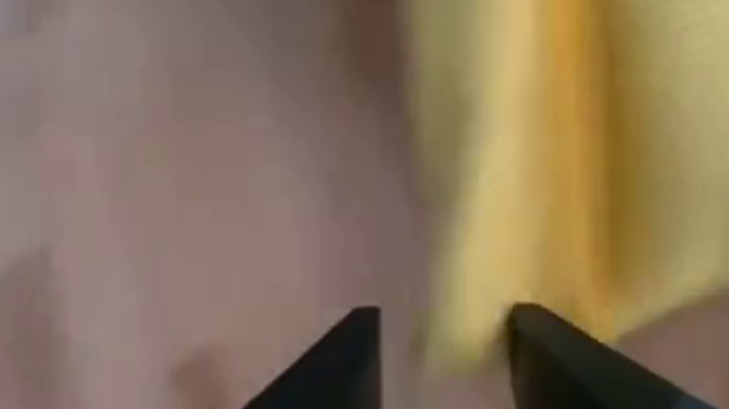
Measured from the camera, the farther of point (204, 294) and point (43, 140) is point (43, 140).
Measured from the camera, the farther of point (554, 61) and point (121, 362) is point (121, 362).
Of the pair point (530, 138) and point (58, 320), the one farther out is point (58, 320).
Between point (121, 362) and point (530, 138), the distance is 5.4 inches.
